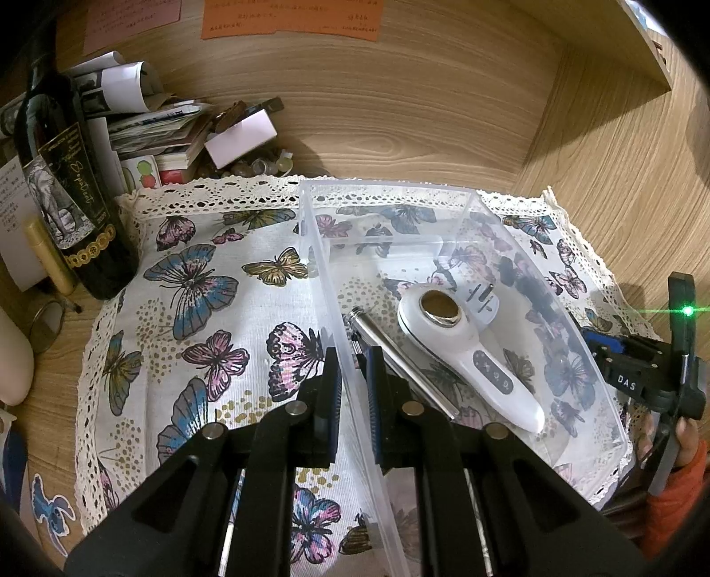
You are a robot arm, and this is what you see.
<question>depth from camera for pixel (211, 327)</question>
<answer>18.0 centimetres.</answer>
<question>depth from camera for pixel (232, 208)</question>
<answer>24.2 centimetres.</answer>
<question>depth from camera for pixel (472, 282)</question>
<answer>24.9 centimetres.</answer>
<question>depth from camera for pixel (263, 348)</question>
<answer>17.7 centimetres.</answer>
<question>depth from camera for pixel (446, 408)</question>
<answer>15.9 centimetres.</answer>
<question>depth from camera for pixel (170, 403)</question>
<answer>13.7 centimetres.</answer>
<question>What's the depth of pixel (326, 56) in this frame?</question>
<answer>23.5 centimetres.</answer>
